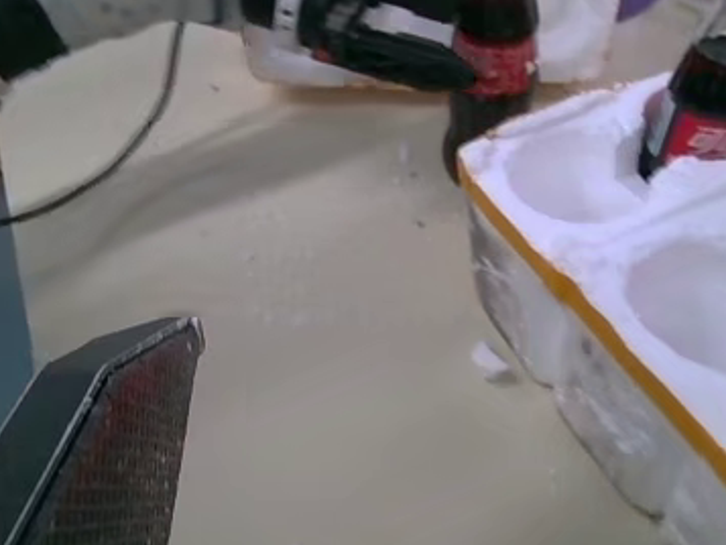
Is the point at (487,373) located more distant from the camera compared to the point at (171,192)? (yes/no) no
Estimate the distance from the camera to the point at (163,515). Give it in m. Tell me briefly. The point at (163,515) sits 0.086 m from the camera.
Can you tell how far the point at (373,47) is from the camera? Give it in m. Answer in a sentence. Measured from the camera, the point at (373,47) is 0.434 m away.
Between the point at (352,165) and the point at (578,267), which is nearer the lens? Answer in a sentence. Checking the point at (578,267) against the point at (352,165), the one with less depth is the point at (578,267).
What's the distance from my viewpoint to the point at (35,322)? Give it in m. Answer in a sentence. Along the camera's viewing axis, the point at (35,322) is 0.460 m out.
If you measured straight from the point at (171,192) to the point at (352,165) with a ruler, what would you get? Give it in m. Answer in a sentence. The 3D distance between the point at (171,192) and the point at (352,165) comes to 0.123 m.
